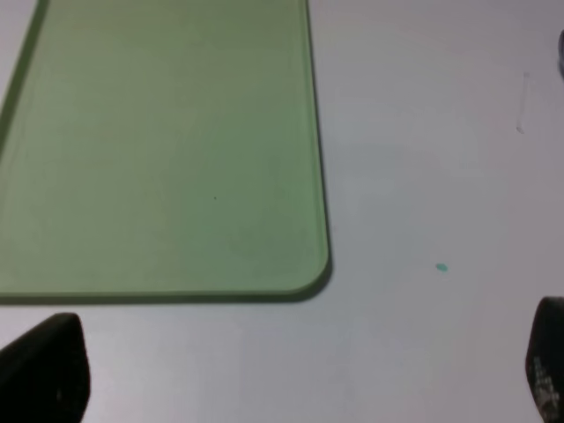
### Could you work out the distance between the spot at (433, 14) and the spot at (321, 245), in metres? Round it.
0.31 metres

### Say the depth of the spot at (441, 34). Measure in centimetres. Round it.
55 centimetres

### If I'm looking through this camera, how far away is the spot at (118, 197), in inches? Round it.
17 inches

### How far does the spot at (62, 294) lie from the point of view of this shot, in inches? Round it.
15 inches

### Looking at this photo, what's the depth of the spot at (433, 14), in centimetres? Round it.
57 centimetres

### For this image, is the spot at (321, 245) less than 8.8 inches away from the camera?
no

